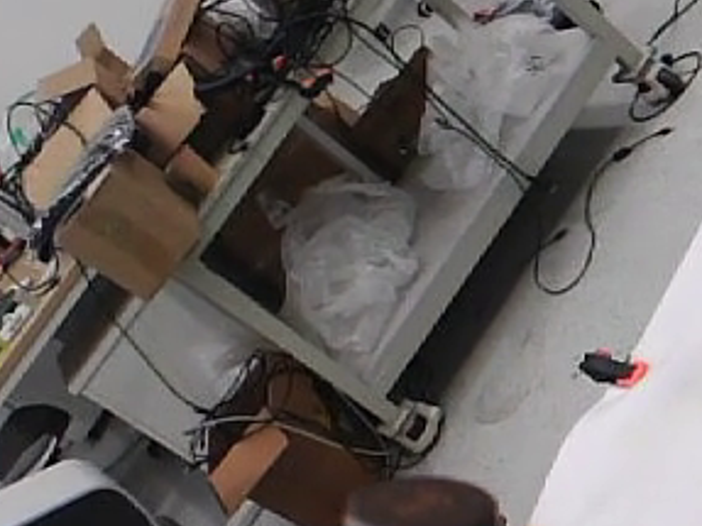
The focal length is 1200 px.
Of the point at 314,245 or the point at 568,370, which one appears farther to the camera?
the point at 314,245

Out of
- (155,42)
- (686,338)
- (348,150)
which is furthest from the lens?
(348,150)

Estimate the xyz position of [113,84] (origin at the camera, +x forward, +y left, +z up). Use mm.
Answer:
(2686, 516, 388)

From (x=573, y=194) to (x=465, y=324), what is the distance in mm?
350

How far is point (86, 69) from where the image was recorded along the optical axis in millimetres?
2803

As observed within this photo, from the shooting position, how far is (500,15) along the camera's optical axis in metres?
2.75

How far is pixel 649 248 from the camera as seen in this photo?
2.11m

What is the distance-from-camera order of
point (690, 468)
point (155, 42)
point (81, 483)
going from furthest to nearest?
point (155, 42)
point (690, 468)
point (81, 483)

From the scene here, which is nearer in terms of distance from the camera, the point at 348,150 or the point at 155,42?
the point at 155,42

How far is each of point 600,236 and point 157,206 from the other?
827mm

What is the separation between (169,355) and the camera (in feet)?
8.14

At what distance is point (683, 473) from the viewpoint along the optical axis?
628 mm

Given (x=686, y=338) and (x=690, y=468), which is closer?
(x=690, y=468)

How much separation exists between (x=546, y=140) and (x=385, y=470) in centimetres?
73.9

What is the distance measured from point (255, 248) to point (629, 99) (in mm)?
851

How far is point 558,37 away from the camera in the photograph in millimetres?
2483

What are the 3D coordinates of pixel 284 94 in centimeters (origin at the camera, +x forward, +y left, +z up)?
(226.6, 12.2, 31.3)

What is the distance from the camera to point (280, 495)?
7.650 feet

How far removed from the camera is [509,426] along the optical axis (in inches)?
84.01

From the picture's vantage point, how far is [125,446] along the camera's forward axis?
3.16 m

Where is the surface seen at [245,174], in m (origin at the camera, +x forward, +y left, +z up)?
(2.223, 0.192, 0.160)

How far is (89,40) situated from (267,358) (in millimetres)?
1063

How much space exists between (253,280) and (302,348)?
28.4 cm
